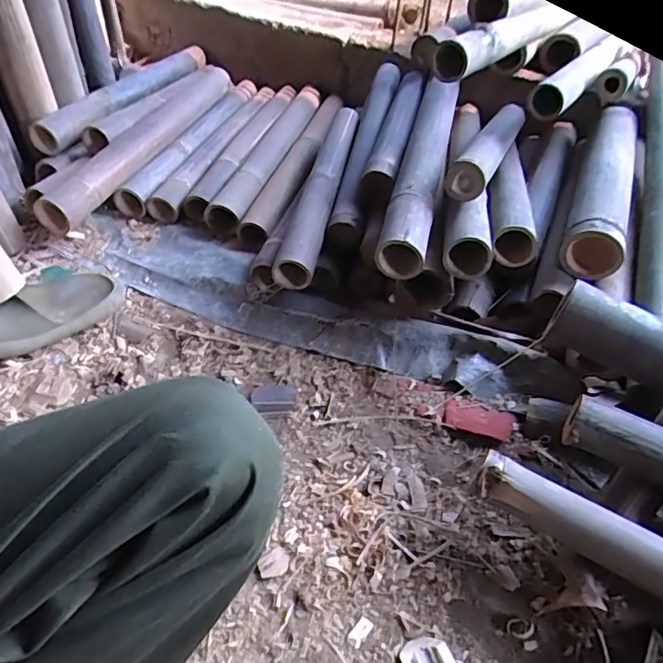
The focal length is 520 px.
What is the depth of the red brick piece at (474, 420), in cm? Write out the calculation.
Edges: (443, 410), (513, 429)
Actual size ≈ 9.8 cm
Size in pixels = √((513 - 443)² + (429 - 410)²) = 73 px
Depth = focal length · actual size / size in pixels = 520 · 9.8 / 73 = 69.8 cm
